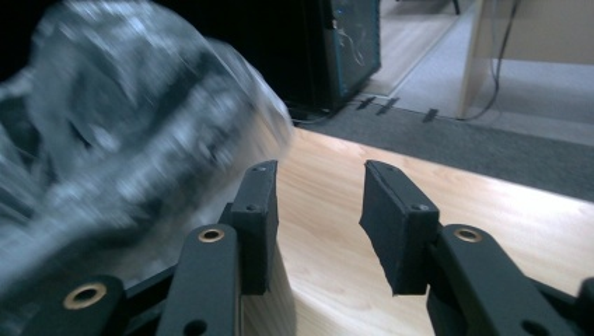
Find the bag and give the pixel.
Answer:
(126, 126)

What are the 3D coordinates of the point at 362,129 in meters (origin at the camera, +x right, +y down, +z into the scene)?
(0.363, -0.210, 1.680)

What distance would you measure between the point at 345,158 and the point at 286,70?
129.2 cm

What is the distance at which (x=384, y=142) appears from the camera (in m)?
1.561

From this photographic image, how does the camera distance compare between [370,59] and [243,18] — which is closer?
[243,18]

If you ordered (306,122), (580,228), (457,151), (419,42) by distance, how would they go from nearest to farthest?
(580,228) → (457,151) → (306,122) → (419,42)

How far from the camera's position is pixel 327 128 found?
1.751 m

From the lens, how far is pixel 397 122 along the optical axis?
1.671 m

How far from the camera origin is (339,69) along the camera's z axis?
1704 mm

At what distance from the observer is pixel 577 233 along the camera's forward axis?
0.336 meters

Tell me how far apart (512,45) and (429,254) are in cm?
154.7

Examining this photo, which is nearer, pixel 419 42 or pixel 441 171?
pixel 441 171

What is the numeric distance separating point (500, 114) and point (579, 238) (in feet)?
4.844

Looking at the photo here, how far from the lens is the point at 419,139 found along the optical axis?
152.7cm

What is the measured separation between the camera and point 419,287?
7.7 cm

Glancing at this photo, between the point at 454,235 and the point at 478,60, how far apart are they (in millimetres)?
1753

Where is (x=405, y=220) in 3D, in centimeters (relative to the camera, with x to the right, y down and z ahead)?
(2.6, 1.3, 7.2)

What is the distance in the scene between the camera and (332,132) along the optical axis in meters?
1.716
